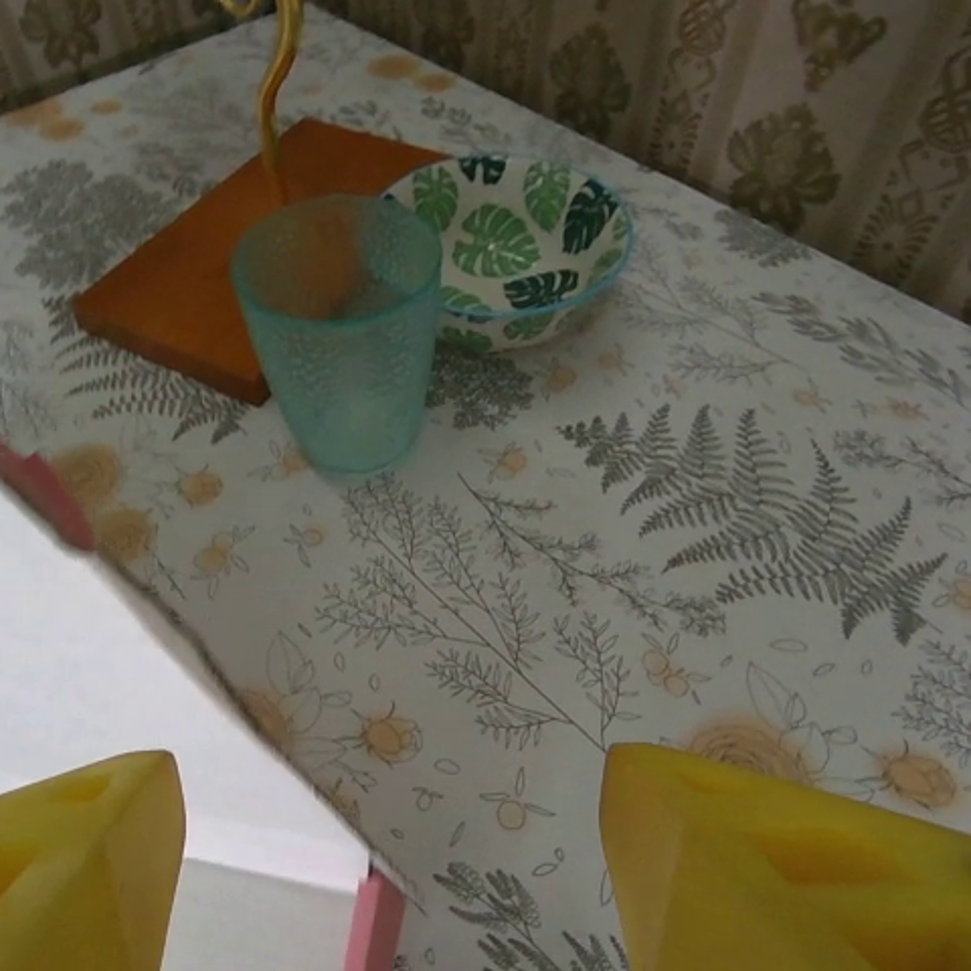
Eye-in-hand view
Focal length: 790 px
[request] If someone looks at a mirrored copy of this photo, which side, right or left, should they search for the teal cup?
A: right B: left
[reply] A
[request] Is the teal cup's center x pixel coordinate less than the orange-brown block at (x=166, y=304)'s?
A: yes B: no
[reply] B
